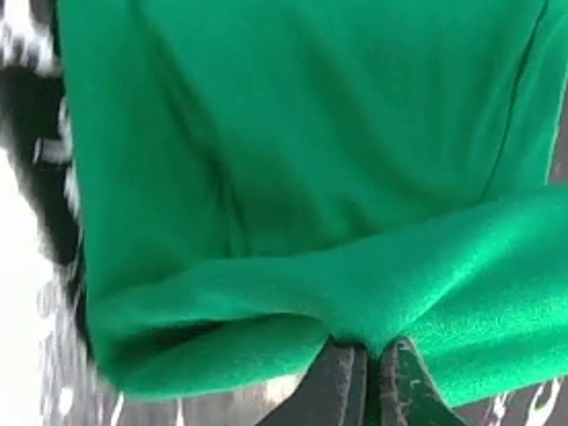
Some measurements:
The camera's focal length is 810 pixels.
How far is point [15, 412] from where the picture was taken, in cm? 28.1 cm.
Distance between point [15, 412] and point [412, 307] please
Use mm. 183 mm.
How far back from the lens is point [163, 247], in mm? 281 mm.
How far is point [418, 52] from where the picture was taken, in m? 0.312 m.
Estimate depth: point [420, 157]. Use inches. 12.7 in.
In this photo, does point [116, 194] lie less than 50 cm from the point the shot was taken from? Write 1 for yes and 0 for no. 1
